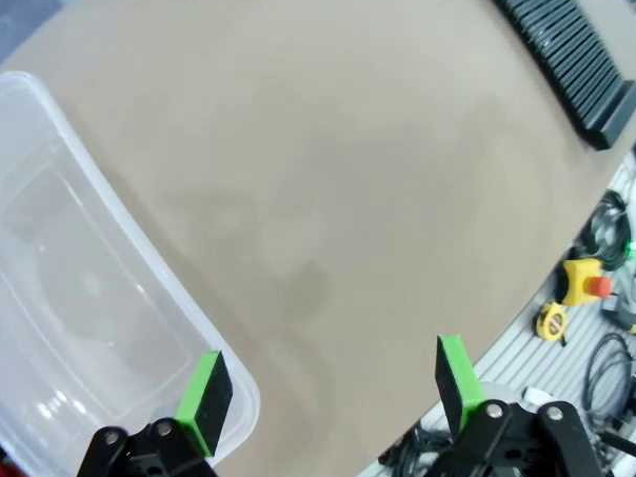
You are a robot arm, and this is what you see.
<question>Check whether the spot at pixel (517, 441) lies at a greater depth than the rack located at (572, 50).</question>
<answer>No</answer>
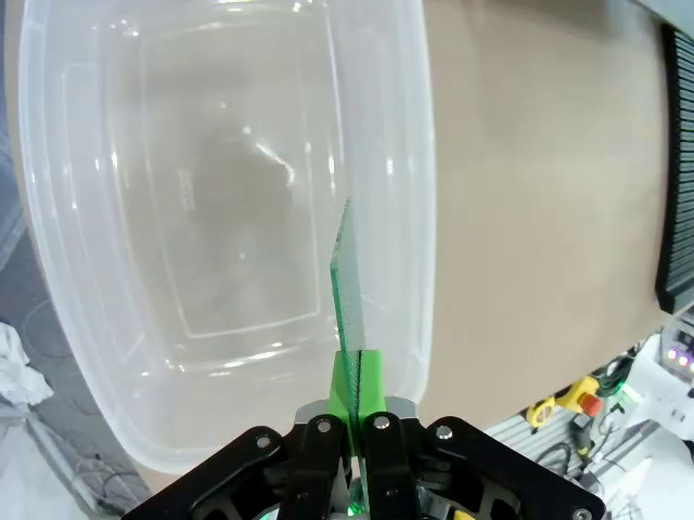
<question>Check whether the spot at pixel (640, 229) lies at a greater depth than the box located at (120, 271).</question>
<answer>Yes</answer>
